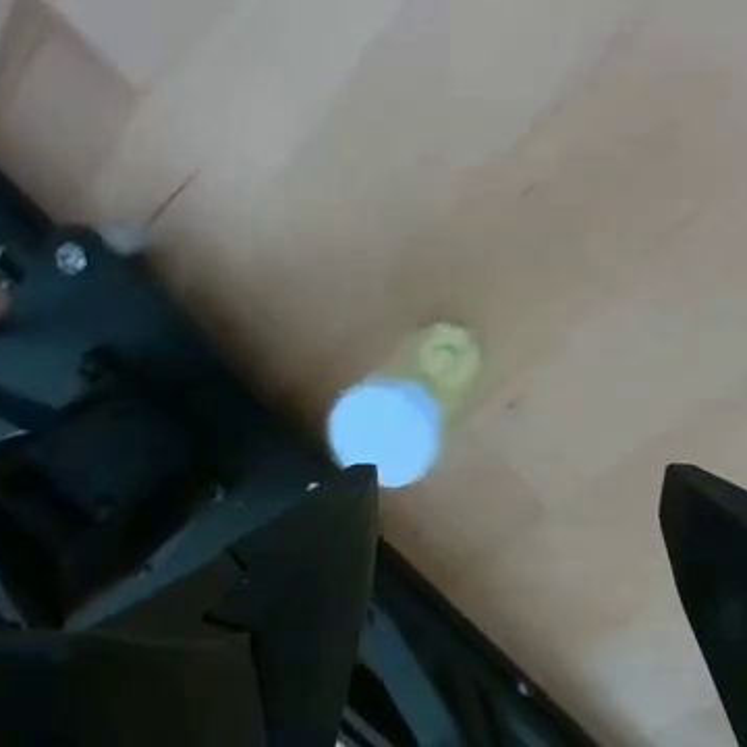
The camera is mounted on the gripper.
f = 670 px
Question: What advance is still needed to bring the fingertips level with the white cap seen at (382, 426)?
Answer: The along-axis distance from the fingertips to the white cap seen at (382, 426) works out to 5.0 cm.

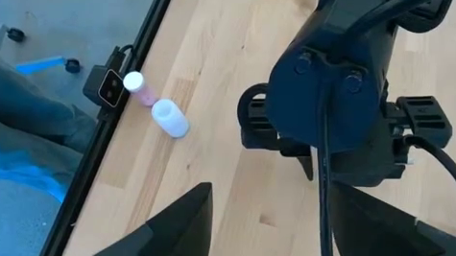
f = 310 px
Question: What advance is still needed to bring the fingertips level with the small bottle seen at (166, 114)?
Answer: The along-axis distance from the fingertips to the small bottle seen at (166, 114) works out to 28.1 cm.

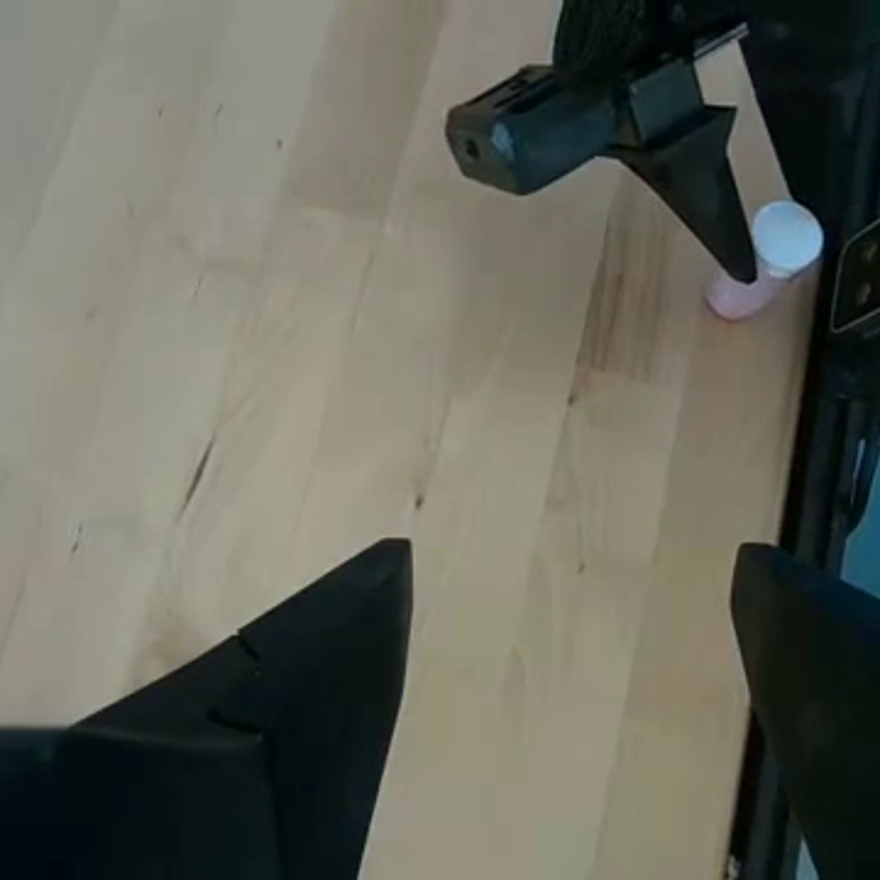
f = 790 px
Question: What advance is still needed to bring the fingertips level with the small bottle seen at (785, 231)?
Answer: The along-axis distance from the fingertips to the small bottle seen at (785, 231) works out to 19.7 cm.

